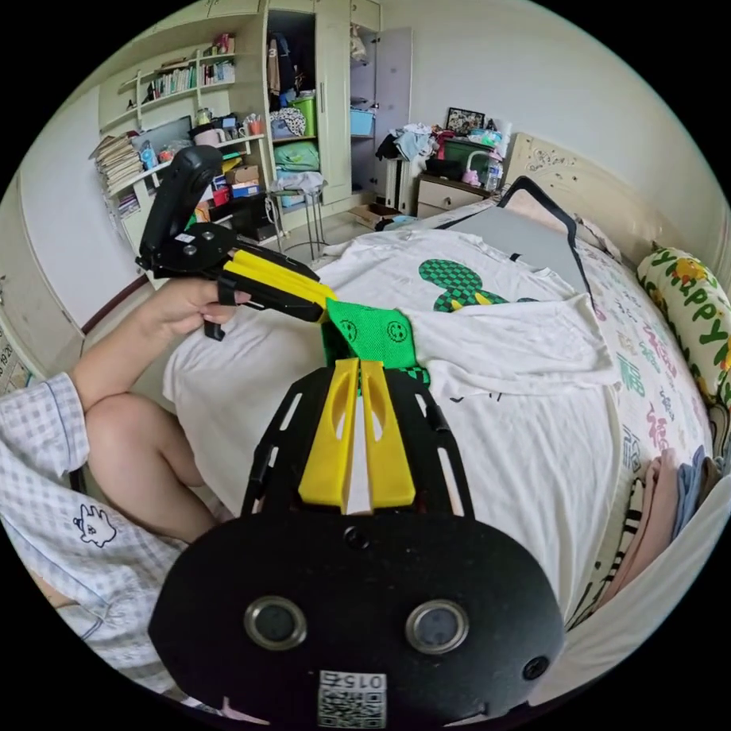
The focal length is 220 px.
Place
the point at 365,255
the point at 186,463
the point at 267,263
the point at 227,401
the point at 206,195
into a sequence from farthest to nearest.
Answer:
the point at 206,195 → the point at 365,255 → the point at 186,463 → the point at 227,401 → the point at 267,263

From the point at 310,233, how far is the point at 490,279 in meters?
1.899

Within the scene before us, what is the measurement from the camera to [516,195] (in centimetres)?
98.9

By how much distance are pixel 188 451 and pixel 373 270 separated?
19.69 inches

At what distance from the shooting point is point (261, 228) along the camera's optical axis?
5.352ft

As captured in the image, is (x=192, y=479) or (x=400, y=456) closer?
(x=400, y=456)

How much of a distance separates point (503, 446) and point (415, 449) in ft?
0.662

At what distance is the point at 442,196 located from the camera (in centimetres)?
143.6

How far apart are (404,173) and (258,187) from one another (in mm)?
1283

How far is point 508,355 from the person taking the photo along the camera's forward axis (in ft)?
0.929

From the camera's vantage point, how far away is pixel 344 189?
2.042 meters

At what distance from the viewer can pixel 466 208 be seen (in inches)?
35.98

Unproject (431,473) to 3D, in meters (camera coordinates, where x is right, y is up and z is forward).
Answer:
(0.021, -0.034, 0.064)

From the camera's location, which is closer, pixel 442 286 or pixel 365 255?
pixel 442 286

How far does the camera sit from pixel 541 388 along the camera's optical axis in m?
0.252

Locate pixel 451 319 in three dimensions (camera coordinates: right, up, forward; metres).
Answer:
(0.125, 0.066, 0.305)

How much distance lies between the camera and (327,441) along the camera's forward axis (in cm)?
7.4

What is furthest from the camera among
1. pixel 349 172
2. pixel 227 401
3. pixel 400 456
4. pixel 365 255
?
pixel 349 172

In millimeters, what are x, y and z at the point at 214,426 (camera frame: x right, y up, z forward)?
(-173, -70, 217)

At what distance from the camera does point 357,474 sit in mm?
196

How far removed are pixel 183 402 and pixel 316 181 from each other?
1.368 m

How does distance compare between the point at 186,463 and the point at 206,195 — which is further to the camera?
the point at 206,195

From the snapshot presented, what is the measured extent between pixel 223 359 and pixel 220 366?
1.2 centimetres
